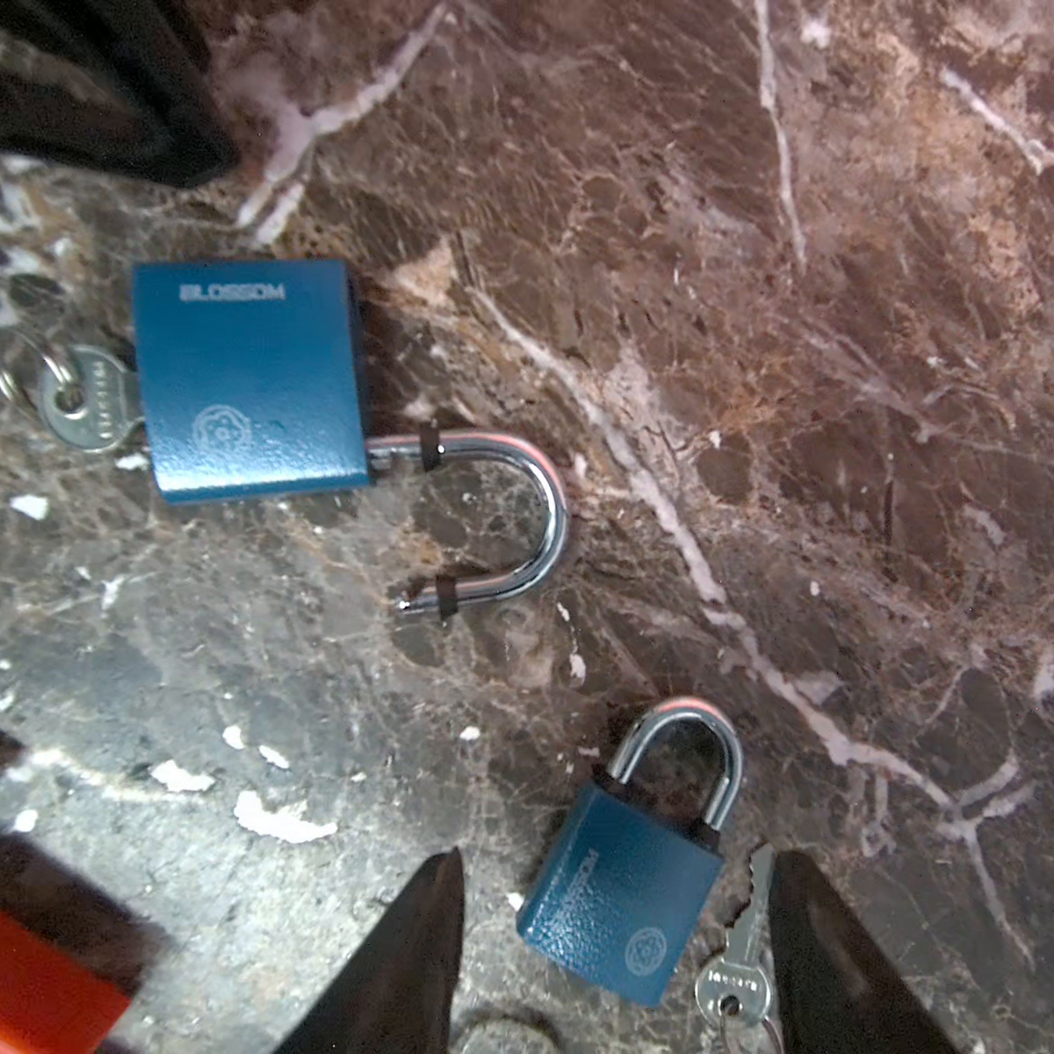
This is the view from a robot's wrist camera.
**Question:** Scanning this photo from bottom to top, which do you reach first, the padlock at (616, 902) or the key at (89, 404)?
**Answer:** The padlock

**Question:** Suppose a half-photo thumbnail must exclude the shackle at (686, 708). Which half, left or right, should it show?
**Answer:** Left

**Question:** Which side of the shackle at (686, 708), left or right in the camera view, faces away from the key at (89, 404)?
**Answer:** Right

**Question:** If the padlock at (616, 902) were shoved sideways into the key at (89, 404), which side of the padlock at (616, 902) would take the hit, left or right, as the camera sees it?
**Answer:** Left

